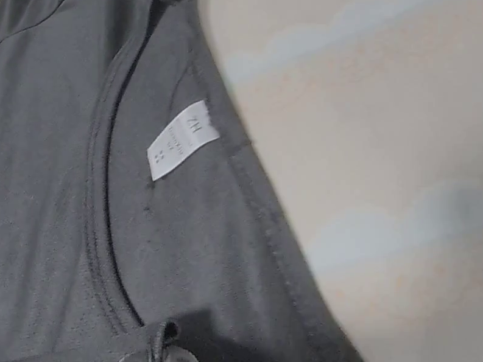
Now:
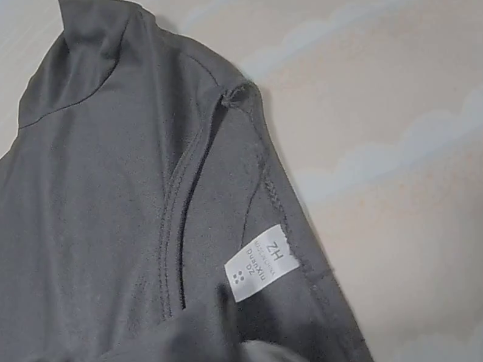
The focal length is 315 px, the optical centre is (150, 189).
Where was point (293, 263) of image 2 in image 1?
[212, 134]
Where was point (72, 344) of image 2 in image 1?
[3, 246]
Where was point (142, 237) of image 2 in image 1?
[75, 132]
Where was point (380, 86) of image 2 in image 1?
out of view
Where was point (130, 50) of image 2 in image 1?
out of view
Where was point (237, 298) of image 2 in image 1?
[155, 177]
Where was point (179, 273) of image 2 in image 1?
[105, 161]
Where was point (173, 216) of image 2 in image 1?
[105, 108]
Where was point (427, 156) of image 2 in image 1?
[357, 32]
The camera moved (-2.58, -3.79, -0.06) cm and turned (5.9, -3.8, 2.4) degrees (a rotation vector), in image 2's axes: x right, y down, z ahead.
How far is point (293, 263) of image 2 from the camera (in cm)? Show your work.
Same point in image 1: (212, 134)
Lens distortion: too large to triangulate
Depth ≈ 11.5 cm
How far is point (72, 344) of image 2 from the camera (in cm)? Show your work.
Same point in image 1: (3, 246)
Lens distortion: too large to triangulate
Depth ≈ 17.6 cm
